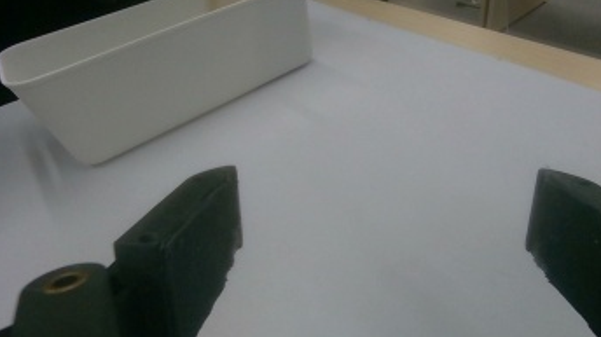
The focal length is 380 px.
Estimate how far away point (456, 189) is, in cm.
28.2
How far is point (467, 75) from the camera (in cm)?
39.2
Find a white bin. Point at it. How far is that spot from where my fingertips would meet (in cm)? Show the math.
Where the fingertips would meet: pixel (378, 182), depth: about 11.2 cm
White bin: pixel (126, 74), depth: about 32.0 cm
Ahead = object depth - fingertip depth = 32.0 - 11.2 = 20.8 cm
Right of the fingertips: about -19.7 cm
Down from the fingertips: about -8.0 cm
Total distance = sqrt(ahead^2 + right^2 + down^2) = sqrt(20.8^2 + (-19.7)^2 + (-8.0)^2) = 29.7 cm
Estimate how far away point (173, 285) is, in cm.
6.6
